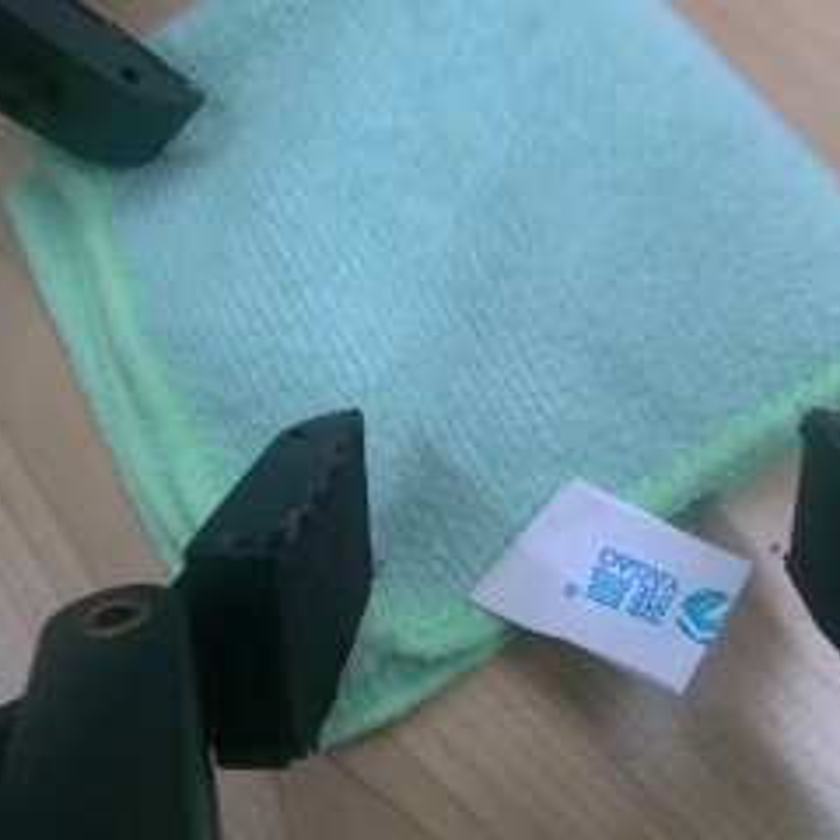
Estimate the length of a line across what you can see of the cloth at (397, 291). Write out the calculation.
Actual span ~ 12.6 cm
Edge pixels: (124, 479), (725, 68)
Span in the image = sqrt((725 - 124)**2 + (479 - 68)**2) = 728 px
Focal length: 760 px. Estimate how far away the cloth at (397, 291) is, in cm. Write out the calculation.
Distance from the camera = focal length * actual span / span in the image = 760 * 12.6 / 728 = 13.2 cm
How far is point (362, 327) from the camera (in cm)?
12.1
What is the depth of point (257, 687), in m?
0.07
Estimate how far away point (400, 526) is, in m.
0.10
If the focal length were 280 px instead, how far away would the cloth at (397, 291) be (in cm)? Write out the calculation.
Distance from the camera = focal length * actual span / span in the image = 280 * 12.6 / 728 = 4.8 cm
